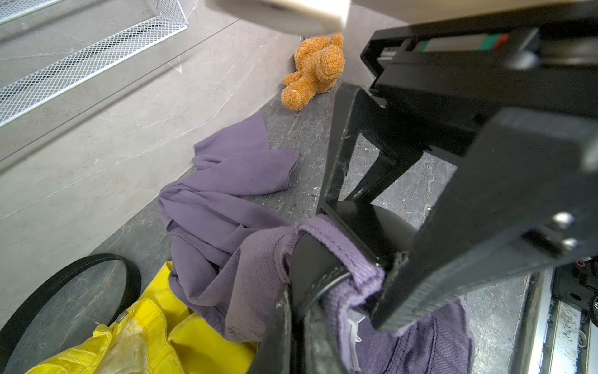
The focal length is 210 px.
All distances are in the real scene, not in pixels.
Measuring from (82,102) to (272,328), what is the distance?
0.548 meters

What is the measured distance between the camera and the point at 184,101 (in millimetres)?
529

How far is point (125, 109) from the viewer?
0.448m

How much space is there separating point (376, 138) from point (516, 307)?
371 mm

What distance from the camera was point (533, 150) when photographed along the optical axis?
0.148 feet

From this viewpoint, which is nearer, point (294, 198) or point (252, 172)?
point (294, 198)

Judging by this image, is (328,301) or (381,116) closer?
(328,301)

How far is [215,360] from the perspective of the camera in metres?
0.284

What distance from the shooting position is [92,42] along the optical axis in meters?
0.372

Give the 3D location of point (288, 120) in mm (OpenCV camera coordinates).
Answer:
(-30, -165, 633)

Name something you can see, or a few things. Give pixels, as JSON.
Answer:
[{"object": "black belt", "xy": [315, 275]}]

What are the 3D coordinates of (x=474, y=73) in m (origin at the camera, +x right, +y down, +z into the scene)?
(0.050, -0.028, 0.059)

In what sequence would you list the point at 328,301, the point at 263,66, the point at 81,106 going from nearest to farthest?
the point at 328,301
the point at 81,106
the point at 263,66

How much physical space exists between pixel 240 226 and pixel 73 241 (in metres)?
0.394

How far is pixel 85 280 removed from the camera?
44.4 centimetres

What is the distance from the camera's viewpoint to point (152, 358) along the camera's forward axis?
288 millimetres

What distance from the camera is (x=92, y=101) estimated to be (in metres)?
0.405

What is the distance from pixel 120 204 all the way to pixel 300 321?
2.013 feet
